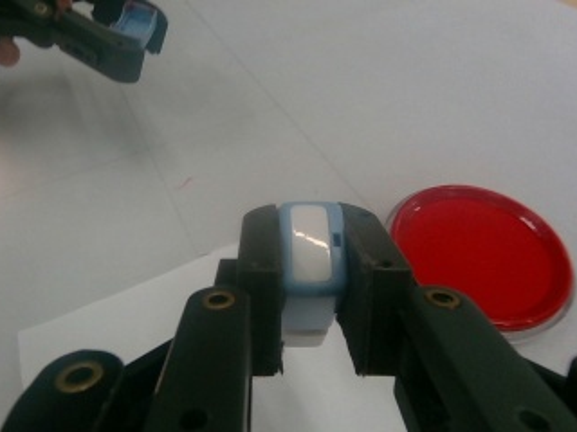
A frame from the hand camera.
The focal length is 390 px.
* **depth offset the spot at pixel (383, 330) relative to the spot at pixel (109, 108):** -200 mm
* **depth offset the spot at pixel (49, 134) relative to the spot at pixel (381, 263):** 182 mm
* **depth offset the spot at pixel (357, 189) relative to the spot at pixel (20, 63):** -86 mm
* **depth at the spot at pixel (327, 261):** 76 mm
